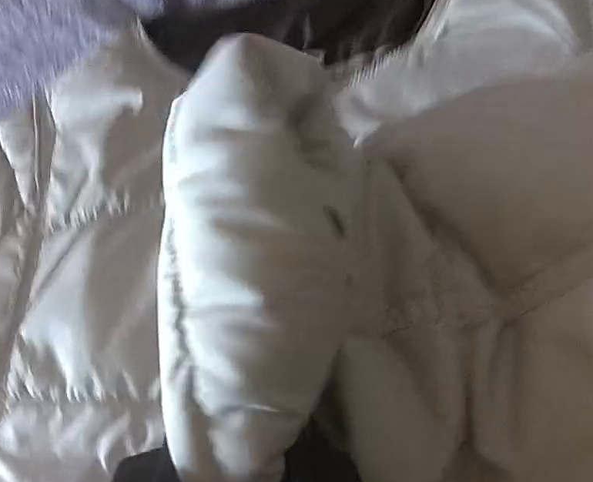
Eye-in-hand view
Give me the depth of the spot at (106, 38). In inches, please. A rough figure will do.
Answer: 11
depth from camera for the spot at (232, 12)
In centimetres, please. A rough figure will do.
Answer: 27
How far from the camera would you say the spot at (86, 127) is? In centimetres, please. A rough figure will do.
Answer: 24
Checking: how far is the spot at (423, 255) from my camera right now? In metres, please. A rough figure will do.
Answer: 0.14
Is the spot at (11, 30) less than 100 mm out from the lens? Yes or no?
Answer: no
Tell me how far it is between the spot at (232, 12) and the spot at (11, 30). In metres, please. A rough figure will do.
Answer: 0.16
